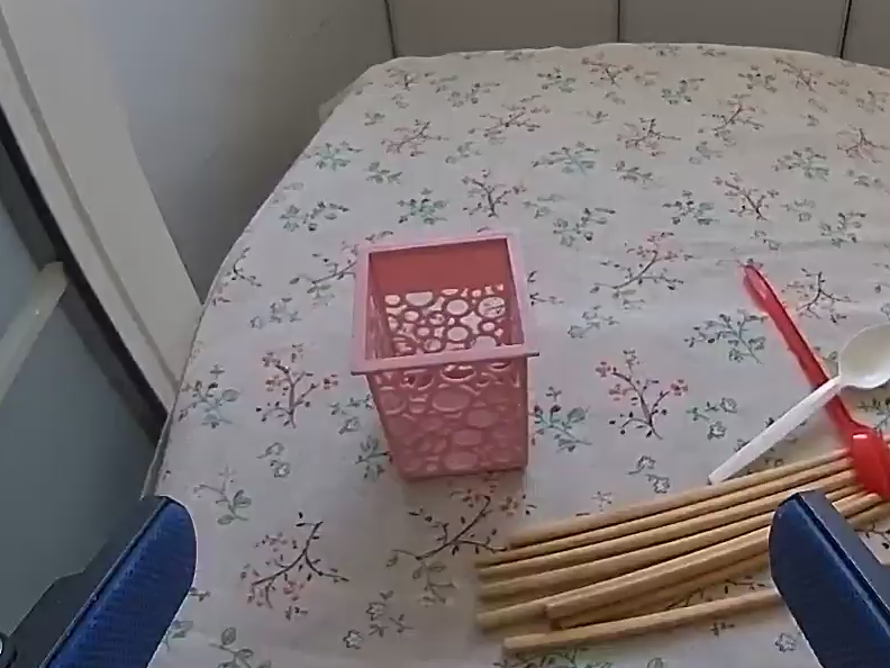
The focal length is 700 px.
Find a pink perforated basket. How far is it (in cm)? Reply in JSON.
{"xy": [453, 402], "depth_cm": 31.0}
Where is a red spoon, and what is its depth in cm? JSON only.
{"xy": [877, 472], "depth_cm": 31.8}
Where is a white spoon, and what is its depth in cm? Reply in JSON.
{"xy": [871, 355], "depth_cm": 37.8}
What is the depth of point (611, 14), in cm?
108.4
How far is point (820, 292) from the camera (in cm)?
43.3
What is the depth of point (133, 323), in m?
0.354
